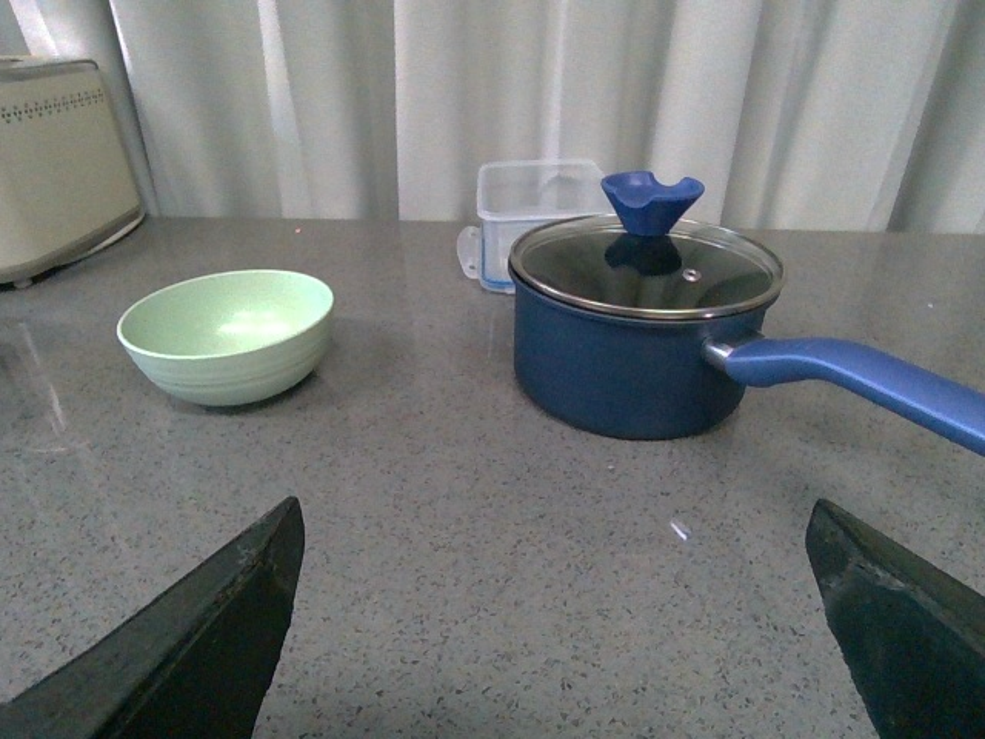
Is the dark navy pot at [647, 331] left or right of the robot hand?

right

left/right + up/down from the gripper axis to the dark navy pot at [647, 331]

right by 75 mm / down by 76 mm

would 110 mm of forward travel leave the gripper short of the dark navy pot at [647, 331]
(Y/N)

Y

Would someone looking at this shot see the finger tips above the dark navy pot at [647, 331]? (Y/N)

N

